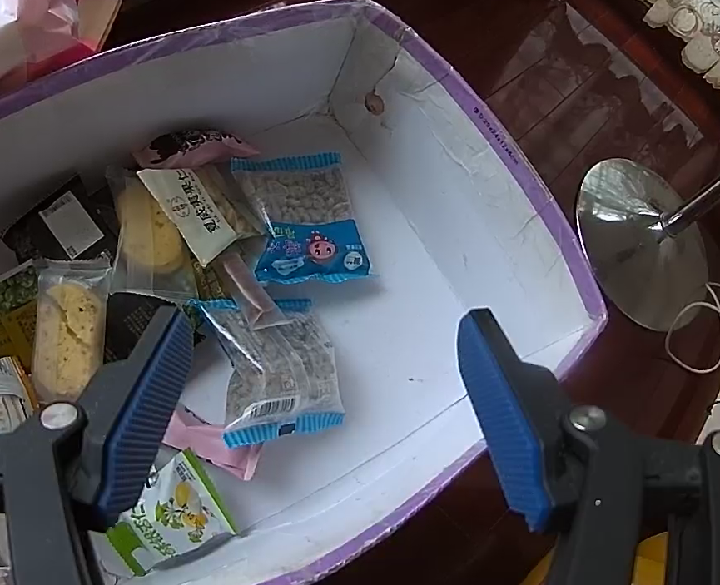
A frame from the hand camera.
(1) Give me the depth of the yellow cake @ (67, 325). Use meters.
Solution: 0.244
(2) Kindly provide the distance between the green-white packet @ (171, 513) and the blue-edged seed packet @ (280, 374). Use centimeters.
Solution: 9.9
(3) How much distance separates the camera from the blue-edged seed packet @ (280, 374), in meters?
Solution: 0.271
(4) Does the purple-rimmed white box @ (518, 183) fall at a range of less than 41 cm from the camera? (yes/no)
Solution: Yes
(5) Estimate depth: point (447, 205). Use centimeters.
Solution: 33.4
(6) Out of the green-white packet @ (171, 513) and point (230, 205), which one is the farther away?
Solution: point (230, 205)
